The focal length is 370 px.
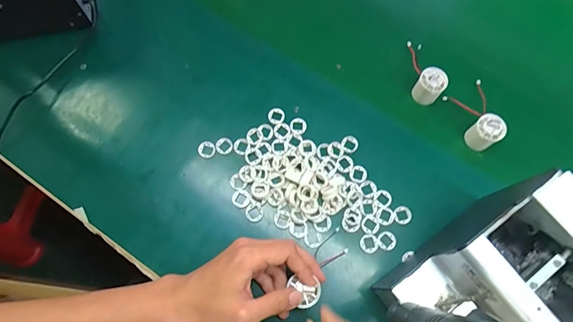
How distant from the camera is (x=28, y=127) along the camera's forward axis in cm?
48.9

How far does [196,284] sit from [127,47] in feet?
1.169

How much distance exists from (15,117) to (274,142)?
0.335 m

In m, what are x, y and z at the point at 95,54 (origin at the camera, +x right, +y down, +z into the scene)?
(-0.274, -0.153, 0.536)

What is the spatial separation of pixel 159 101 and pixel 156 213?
15.9cm

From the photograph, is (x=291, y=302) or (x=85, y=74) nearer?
(x=291, y=302)

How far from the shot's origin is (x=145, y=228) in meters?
0.453

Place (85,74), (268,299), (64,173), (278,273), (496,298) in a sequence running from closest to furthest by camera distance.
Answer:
(496,298)
(268,299)
(278,273)
(64,173)
(85,74)

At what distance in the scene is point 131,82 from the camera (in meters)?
0.523

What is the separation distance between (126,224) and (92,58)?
249 millimetres

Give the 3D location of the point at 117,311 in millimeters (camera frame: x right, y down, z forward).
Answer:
(-175, 156, 389)

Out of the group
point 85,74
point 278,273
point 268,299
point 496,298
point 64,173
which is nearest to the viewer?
point 496,298

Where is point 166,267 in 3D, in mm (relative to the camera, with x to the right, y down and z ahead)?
(-140, 125, 438)

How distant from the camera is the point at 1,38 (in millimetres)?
523

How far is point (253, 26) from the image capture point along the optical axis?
0.546 meters

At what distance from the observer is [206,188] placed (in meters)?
0.473

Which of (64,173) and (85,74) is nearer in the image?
(64,173)

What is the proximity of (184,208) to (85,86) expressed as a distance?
0.764ft

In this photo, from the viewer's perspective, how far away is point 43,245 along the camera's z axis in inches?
43.31

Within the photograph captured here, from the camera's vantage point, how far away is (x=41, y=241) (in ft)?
3.597

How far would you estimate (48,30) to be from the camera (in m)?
0.534

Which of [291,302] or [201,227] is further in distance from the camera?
[201,227]

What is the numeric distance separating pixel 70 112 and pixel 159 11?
7.74 inches
